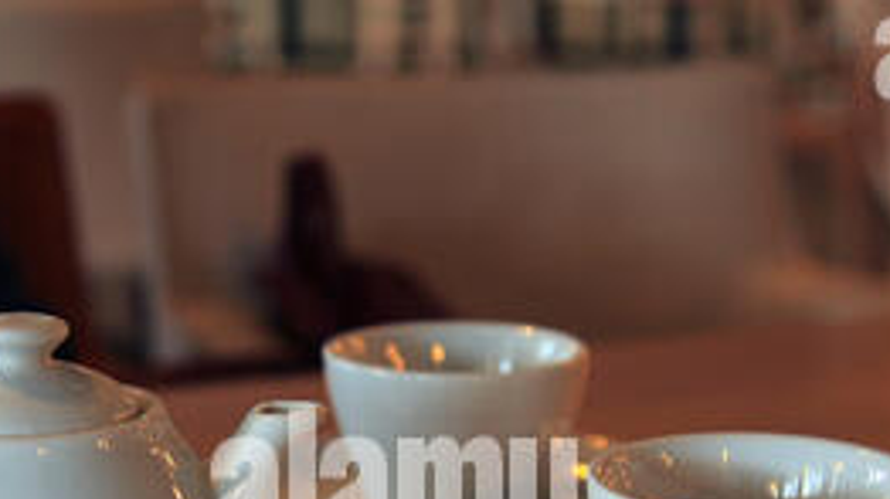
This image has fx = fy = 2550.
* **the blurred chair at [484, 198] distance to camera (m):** 1.915
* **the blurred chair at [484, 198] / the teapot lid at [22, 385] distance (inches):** 52.9
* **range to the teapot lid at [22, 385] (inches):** 23.6
